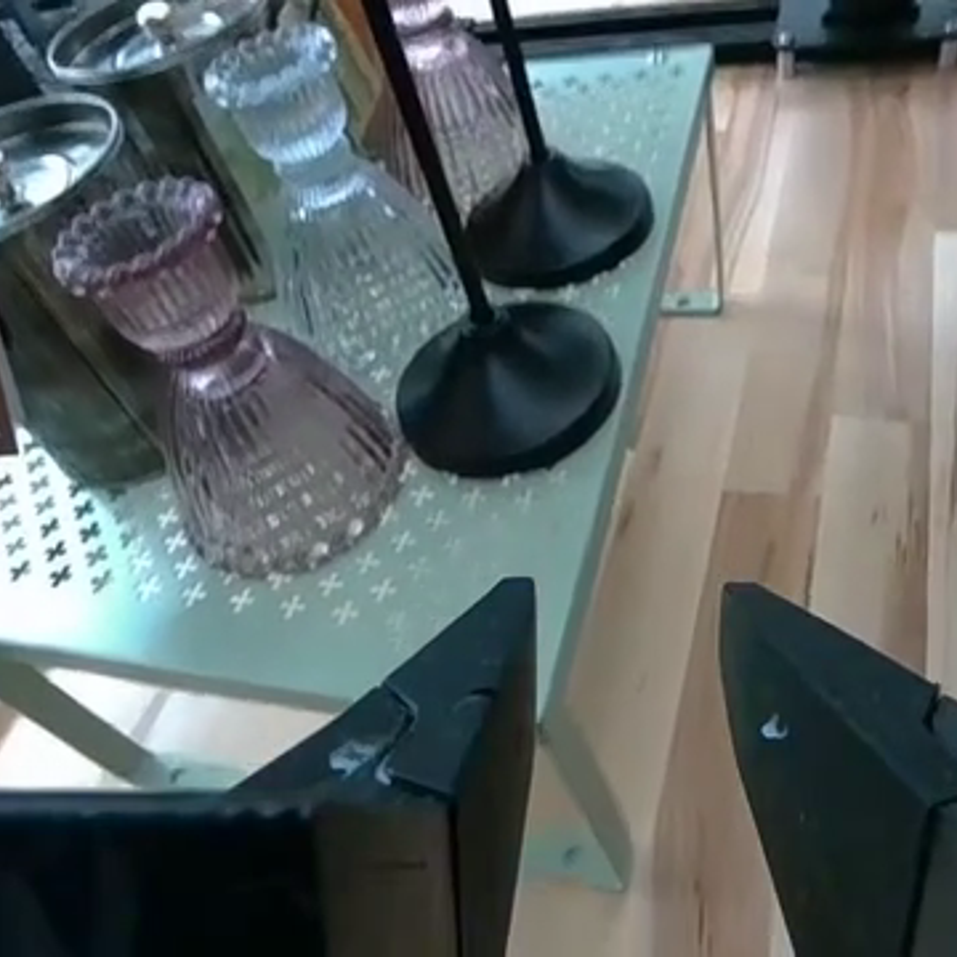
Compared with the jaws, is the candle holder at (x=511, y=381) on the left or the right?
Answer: left
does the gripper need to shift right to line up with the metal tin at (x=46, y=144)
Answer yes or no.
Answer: no
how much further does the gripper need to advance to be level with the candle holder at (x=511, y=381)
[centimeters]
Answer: 14.5 centimeters
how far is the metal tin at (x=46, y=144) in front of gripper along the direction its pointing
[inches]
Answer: 6.4 inches
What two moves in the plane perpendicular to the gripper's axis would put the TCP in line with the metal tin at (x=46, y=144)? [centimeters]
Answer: 15.2 centimeters to the left / 6.4 centimeters up
